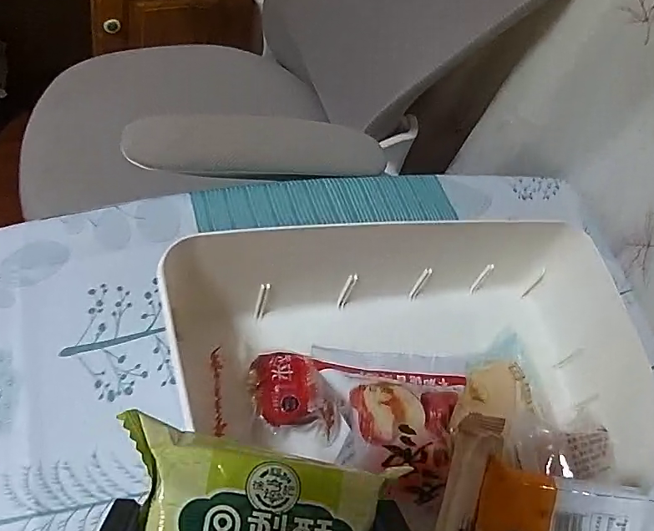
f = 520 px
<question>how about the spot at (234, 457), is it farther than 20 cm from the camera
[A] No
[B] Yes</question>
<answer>A</answer>
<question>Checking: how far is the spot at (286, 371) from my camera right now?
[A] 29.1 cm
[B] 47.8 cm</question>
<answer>A</answer>
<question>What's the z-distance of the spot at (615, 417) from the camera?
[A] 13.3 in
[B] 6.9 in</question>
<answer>A</answer>
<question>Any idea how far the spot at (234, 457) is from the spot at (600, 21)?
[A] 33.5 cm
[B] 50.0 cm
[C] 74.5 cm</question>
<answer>B</answer>
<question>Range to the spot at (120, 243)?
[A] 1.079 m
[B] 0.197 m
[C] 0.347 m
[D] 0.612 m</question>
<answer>C</answer>
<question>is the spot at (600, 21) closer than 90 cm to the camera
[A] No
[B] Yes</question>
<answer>B</answer>
